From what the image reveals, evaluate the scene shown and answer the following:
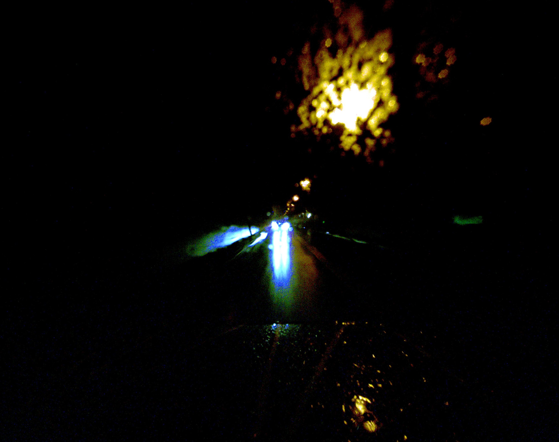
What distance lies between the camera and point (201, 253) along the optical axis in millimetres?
8279

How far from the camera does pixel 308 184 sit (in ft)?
55.1

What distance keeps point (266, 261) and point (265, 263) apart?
18 cm

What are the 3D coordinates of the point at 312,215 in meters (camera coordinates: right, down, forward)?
(7.20, -1.66, 43.79)

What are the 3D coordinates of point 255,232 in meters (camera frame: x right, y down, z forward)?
(-3.19, 1.12, 24.36)

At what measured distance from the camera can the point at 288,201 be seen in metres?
33.2

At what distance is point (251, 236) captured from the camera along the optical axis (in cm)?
2056

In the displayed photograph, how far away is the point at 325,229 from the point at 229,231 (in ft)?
67.8

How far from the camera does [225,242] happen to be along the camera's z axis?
1184cm

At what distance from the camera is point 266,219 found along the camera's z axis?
149ft

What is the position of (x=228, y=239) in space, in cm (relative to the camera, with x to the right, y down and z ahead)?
(-336, 107, 1277)

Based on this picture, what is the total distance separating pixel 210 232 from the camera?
31.9ft

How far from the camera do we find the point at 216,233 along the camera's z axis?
10.7 metres

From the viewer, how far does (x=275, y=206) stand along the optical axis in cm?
4292
